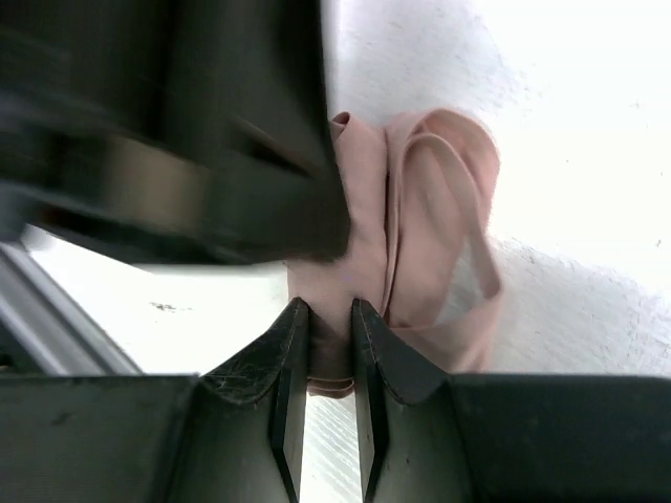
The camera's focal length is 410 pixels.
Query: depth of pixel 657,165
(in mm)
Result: It's roughly 125 millimetres from the lens.
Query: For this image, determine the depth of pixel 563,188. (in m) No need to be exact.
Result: About 0.14 metres from the camera.
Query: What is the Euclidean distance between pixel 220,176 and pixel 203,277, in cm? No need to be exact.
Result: It comes to 13 centimetres.
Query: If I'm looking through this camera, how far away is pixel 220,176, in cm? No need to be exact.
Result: About 8 centimetres from the camera.
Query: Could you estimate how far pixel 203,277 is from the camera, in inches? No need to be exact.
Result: Roughly 8 inches from the viewpoint.
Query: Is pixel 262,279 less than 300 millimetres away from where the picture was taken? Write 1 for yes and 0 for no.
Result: 1
